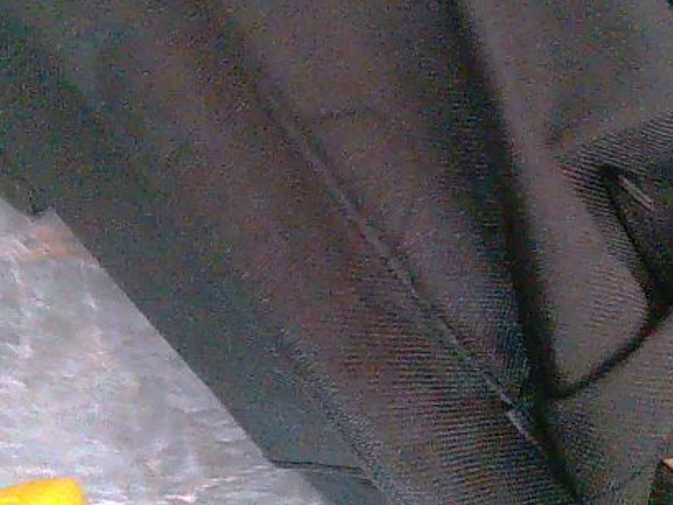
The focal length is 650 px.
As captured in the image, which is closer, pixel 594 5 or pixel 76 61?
pixel 76 61

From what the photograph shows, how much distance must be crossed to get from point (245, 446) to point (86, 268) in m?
0.086

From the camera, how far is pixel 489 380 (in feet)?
0.454

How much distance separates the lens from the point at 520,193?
0.127 meters

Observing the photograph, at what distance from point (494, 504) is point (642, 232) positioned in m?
0.069

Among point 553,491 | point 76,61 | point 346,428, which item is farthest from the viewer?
point 553,491

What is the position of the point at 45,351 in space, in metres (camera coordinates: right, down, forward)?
(-0.086, 0.029, 0.194)

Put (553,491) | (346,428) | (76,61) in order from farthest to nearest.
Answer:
(553,491)
(346,428)
(76,61)

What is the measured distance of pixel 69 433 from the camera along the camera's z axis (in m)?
0.199

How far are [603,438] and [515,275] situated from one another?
0.129 feet

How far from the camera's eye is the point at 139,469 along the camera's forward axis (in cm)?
21.2

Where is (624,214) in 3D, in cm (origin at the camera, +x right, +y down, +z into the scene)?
(6.5, -0.8, 14.3)

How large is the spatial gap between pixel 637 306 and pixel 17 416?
0.171 metres

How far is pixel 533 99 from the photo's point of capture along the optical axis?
0.402ft

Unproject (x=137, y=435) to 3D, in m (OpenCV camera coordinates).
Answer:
(-0.065, 0.059, 0.211)

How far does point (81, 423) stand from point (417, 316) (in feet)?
0.414

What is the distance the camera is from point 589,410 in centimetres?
13.2

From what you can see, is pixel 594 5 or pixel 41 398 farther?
pixel 41 398

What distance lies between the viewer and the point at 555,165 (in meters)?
0.127

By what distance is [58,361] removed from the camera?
0.644 feet

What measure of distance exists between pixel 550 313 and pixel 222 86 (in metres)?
0.078

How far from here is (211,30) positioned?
10.7 cm
